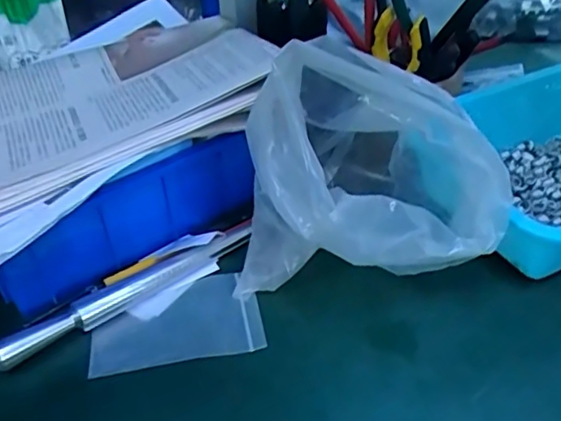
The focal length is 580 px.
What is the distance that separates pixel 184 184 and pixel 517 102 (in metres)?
0.336

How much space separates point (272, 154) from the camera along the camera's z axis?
378mm

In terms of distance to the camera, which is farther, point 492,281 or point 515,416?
point 492,281

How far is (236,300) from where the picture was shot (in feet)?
1.478

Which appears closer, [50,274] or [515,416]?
[515,416]

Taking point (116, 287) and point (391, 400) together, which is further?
point (116, 287)

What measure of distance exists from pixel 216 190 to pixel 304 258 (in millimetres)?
143

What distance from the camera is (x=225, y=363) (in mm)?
410

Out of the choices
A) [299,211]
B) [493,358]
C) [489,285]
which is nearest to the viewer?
[299,211]

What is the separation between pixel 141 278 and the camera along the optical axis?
46.1 cm

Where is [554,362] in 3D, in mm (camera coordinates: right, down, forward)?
(186, 103, 394)

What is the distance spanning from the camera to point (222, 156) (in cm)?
49.5

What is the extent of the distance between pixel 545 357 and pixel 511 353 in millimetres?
22

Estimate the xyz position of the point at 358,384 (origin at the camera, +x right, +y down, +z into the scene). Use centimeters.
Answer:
(5.2, 11.5, 38.6)

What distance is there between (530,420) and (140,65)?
43.0cm

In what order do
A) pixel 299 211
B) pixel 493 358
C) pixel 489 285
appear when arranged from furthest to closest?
pixel 489 285, pixel 493 358, pixel 299 211

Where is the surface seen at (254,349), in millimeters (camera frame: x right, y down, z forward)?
(-19, 99, 415)

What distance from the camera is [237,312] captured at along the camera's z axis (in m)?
0.441

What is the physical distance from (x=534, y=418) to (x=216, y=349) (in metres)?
0.214

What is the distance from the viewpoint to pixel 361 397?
1.242ft

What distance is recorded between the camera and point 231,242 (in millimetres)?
489

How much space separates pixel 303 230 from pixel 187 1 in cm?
176.4

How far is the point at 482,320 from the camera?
0.420 meters
